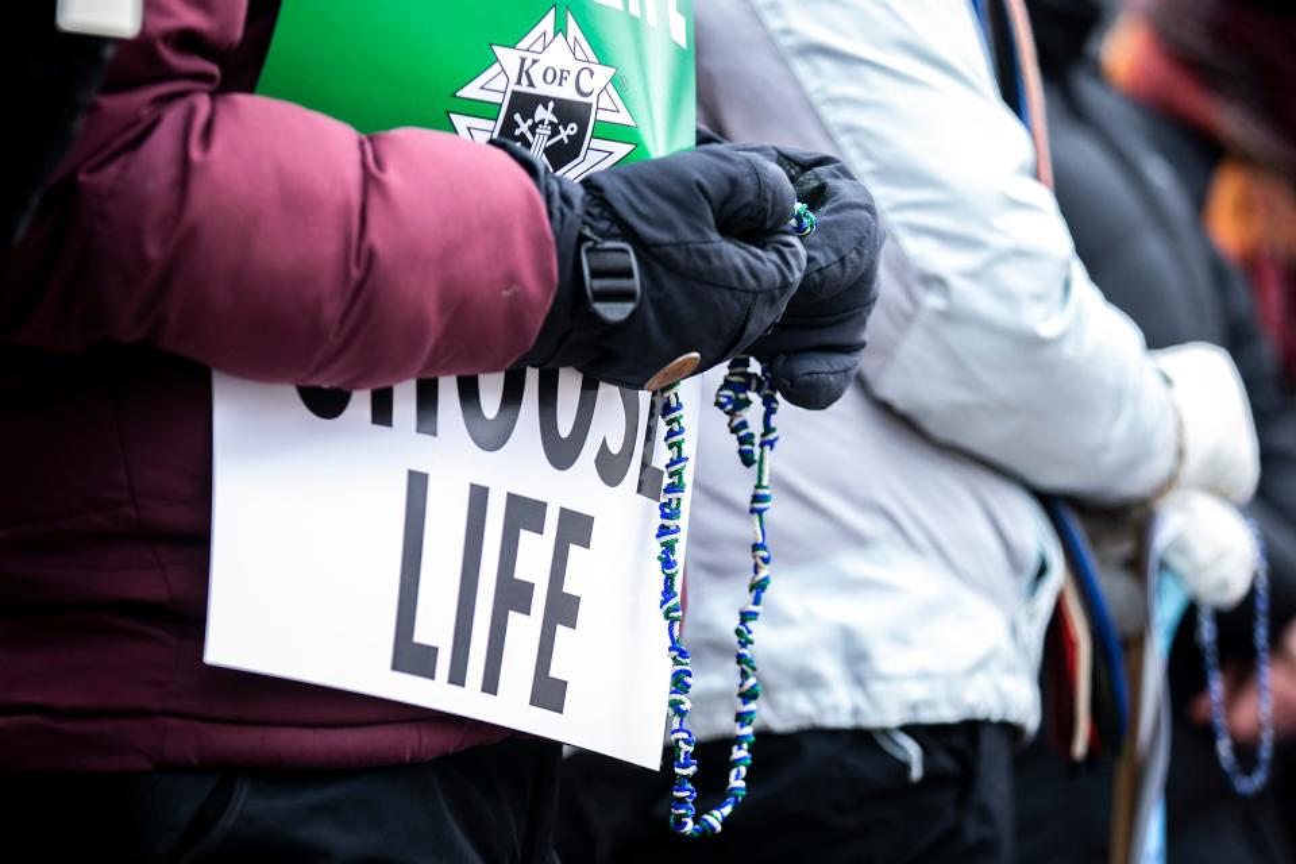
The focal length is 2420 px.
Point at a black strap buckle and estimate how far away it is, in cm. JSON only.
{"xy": [610, 278], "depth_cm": 118.8}
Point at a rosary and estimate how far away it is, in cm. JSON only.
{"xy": [748, 613], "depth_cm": 140.2}
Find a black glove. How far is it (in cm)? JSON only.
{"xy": [672, 257], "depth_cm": 120.8}
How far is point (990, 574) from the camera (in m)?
1.730
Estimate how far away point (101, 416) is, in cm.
115.9
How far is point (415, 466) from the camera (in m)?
1.221
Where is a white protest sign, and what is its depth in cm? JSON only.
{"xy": [448, 548], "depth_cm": 123.1}
